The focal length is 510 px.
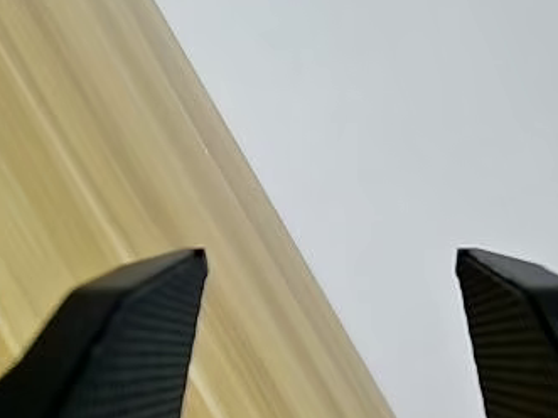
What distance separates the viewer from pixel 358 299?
2.251ft

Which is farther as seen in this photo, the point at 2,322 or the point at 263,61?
the point at 263,61

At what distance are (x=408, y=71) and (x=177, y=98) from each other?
0.959 ft

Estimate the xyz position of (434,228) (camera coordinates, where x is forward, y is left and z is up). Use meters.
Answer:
(0.664, -0.202, -0.025)

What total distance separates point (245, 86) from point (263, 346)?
0.373 meters

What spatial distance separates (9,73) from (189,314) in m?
0.334

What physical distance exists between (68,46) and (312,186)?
1.142 ft

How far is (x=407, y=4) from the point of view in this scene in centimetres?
64.8

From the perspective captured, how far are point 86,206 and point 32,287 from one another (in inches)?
3.38

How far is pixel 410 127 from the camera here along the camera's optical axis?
659 millimetres

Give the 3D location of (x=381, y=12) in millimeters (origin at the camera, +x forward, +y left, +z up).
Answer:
(654, -130, 248)

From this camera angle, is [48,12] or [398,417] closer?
[48,12]

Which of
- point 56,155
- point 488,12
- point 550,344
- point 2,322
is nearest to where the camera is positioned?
point 550,344

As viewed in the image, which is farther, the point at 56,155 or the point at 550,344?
the point at 56,155

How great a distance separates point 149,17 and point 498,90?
463 mm

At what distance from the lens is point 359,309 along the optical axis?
2.253ft

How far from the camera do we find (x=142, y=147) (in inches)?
18.20

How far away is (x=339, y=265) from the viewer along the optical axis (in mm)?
687

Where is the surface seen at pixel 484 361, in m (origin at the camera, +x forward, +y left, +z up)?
(0.086, -0.035, -0.026)

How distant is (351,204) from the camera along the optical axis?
680 mm

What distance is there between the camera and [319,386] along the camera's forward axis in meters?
0.528

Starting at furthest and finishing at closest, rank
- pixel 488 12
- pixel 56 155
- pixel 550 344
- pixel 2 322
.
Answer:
pixel 488 12, pixel 56 155, pixel 2 322, pixel 550 344

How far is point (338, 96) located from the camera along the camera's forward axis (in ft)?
2.213
